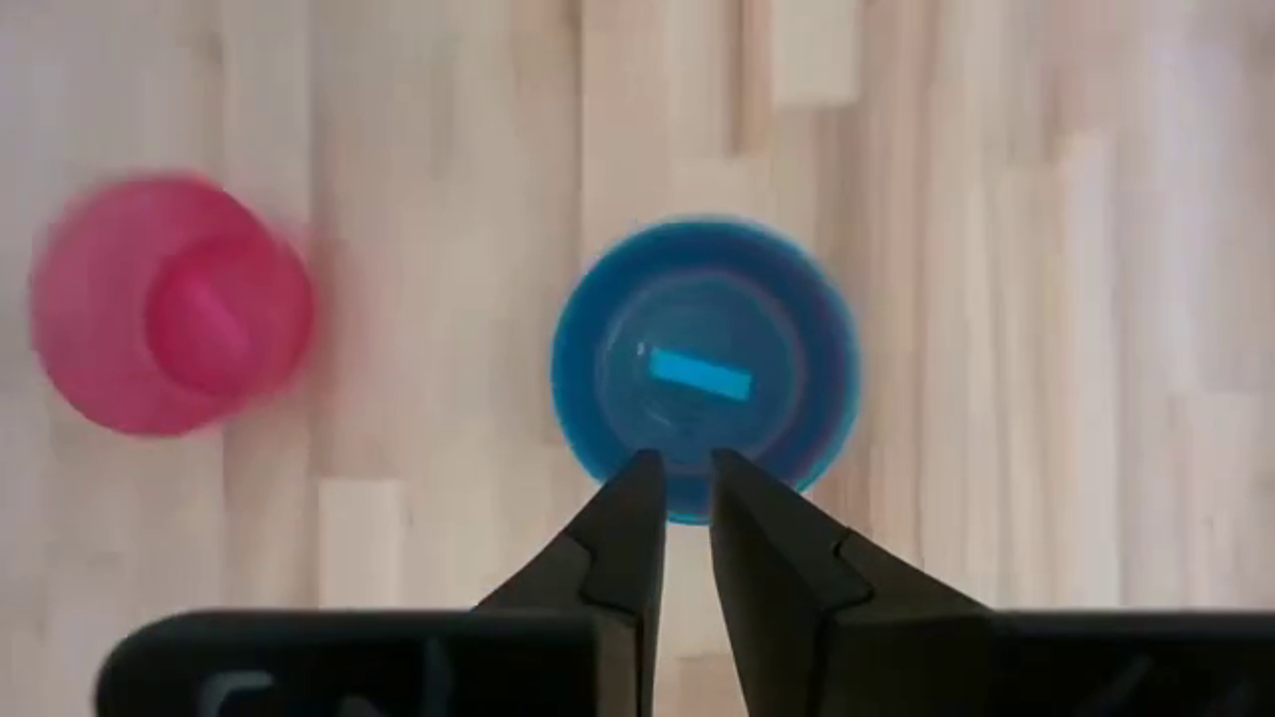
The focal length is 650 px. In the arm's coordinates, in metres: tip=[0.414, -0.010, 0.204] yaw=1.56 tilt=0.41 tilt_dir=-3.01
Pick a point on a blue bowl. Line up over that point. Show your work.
Blue bowl: at (702, 369)
Where the gripper would land: (682, 423)
Offset right in the image ~ 0.009 m
Offset up in the image ~ 0.025 m
Image right, in the arm's axes = (cos(yaw), sin(yaw)) = (cos(1.56), sin(1.56)) = (0.011, 1.000)
Image up, in the arm's axes = (-sin(yaw), cos(yaw)) = (-1.000, 0.011)
Move = offset right * image right + offset up * image up = 0.009 * (0.011, 1.000) + 0.025 * (-1.000, 0.011) = (-0.025, 0.009) m
New position = tip + move = (0.414, -0.010) + (-0.025, 0.009) = (0.389, -0.001) m
Length of the move = sqrt((-0.025)**2 + 0.009**2) = 0.027 m
Lined up already (within 0.02 m)? 0.027 >= 0.02, so no
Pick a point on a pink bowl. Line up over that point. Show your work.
Pink bowl: at (170, 305)
Where the gripper would land: (682, 423)
Offset right in the image ~ -0.259 m
Offset up in the image ~ 0.057 m
Image right, in the arm's axes = (cos(yaw), sin(yaw)) = (cos(1.56), sin(1.56)) = (0.011, 1.000)
Image up, in the arm's axes = (-sin(yaw), cos(yaw)) = (-1.000, 0.011)
Move = offset right * image right + offset up * image up = -0.259 * (0.011, 1.000) + 0.057 * (-1.000, 0.011) = (-0.060, -0.258) m
New position = tip + move = (0.414, -0.010) + (-0.060, -0.258) = (0.354, -0.268) m
Length of the move = sqrt((-0.060)**2 + (-0.258)**2) = 0.265 m
Lined up already (within 0.02 m)? 0.265 >= 0.02, so no
